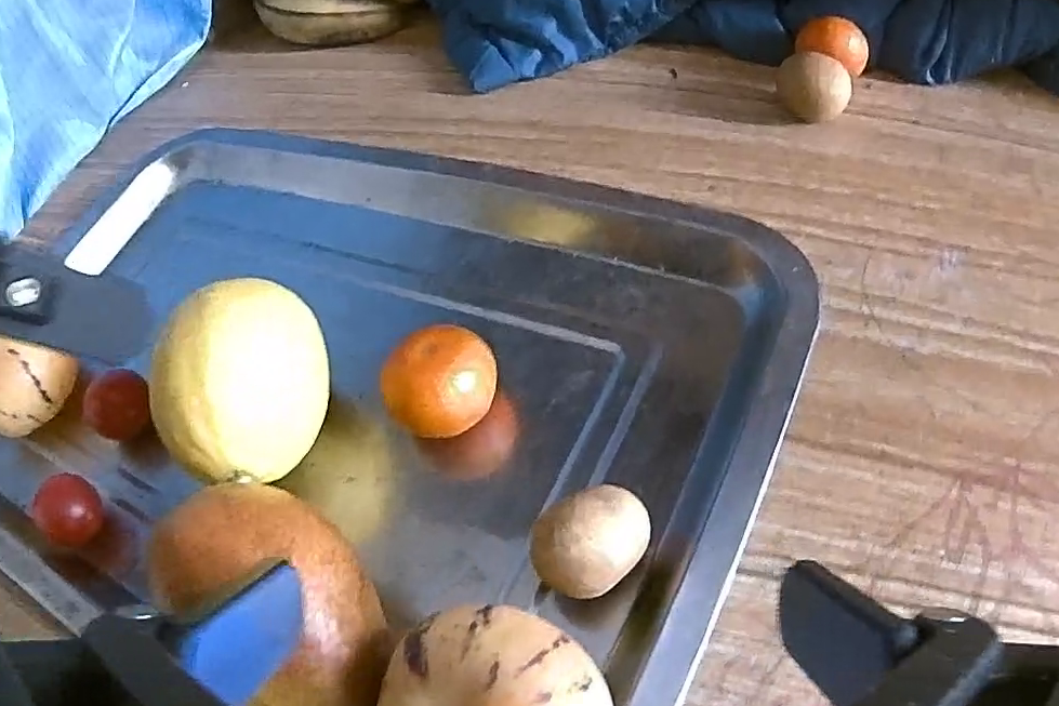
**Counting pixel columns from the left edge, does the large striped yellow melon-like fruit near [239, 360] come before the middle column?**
Yes

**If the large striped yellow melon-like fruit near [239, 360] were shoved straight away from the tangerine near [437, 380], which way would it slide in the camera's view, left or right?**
Left

